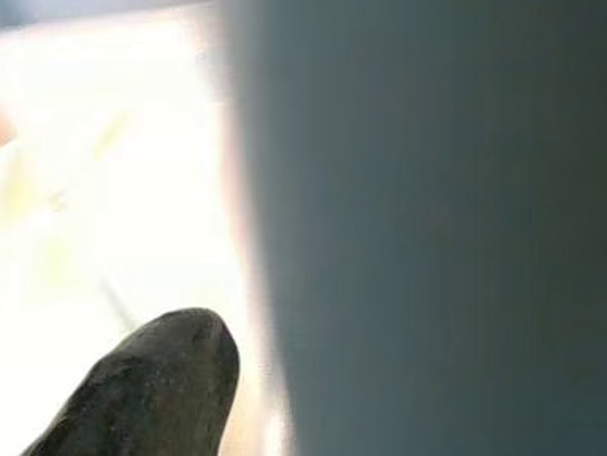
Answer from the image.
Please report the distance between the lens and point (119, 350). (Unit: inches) 3.4
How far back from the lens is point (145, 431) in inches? 2.7
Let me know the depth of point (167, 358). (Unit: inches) 3.0
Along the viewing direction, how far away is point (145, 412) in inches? 2.7
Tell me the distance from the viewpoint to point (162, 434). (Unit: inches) 2.7
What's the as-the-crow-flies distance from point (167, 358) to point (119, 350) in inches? 0.4
